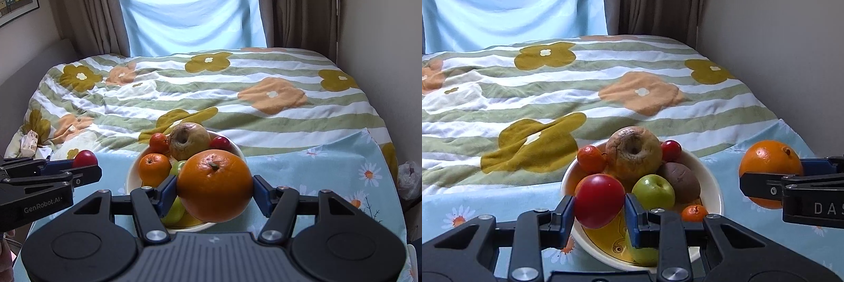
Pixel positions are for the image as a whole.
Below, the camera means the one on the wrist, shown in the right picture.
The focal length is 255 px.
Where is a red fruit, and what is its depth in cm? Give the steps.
Position in the image: (599, 201)
Edge pixels: (599, 173), (599, 227)
Size in pixels = 227 - 173 = 54 px
Real size: about 3.2 cm
Depth = focal length * real size / size in pixels = 255 * 3.2 / 54 = 15.1 cm
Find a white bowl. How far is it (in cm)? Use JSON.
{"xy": [713, 179], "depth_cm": 30.5}
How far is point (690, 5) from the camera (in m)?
1.245
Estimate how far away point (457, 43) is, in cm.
127.7
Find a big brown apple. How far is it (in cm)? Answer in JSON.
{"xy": [633, 152], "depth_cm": 30.4}
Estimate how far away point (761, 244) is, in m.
0.073
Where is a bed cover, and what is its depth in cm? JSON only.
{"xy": [501, 97], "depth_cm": 82.0}
